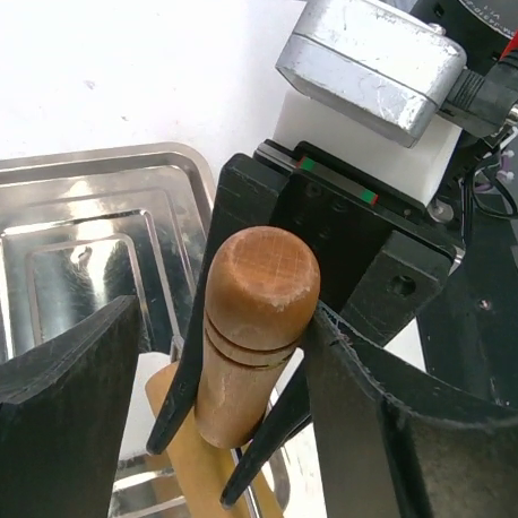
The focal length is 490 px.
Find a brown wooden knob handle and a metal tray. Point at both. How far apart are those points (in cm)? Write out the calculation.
Brown wooden knob handle: pixel (265, 268), depth ≈ 11.5 cm
Metal tray: pixel (48, 234), depth ≈ 42.5 cm
Difference in the image plane ≈ 17.2 cm
Depth difference = 42.5 - 11.5 = 31.0 cm
Distance = √(difference in the image plane² + depth difference²) = √(17.2² + 31.0²) = 35.5 cm
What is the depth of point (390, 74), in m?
0.120
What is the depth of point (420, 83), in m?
0.118
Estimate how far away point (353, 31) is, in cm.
12.0
